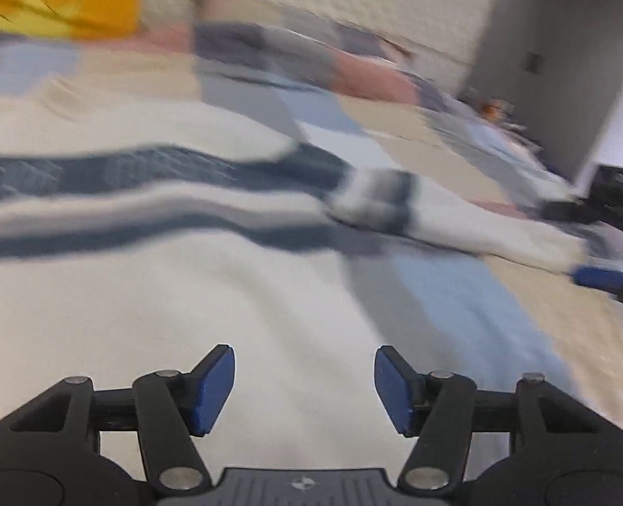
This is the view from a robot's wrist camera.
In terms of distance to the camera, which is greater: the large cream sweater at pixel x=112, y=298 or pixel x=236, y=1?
pixel x=236, y=1

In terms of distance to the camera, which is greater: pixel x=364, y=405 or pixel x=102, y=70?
pixel x=102, y=70

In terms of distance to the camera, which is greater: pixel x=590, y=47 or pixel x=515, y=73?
pixel x=515, y=73

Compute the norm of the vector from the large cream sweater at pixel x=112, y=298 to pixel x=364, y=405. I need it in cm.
20.0

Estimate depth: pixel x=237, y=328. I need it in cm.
29.6

